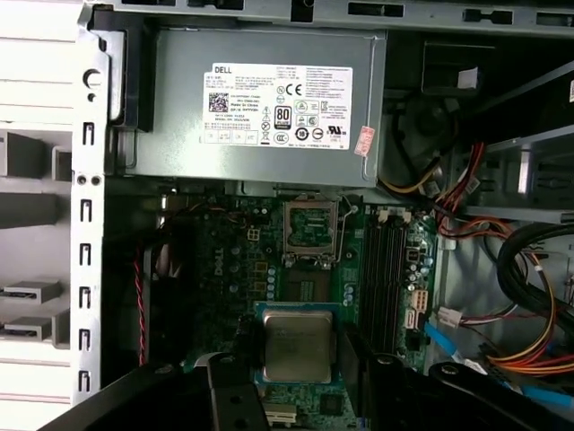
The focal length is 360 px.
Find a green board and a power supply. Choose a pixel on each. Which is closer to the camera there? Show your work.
Green board: pixel (238, 269), depth ≈ 33.2 cm
Power supply: pixel (260, 109), depth ≈ 18.6 cm
Compare the depths: 18.6 < 33.2
Answer: power supply
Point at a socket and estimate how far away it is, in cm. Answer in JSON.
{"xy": [311, 231], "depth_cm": 33.2}
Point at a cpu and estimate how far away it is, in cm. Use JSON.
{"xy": [296, 347], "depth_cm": 15.6}
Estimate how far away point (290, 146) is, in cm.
18.7
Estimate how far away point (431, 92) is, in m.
0.187
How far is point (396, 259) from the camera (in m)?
0.327
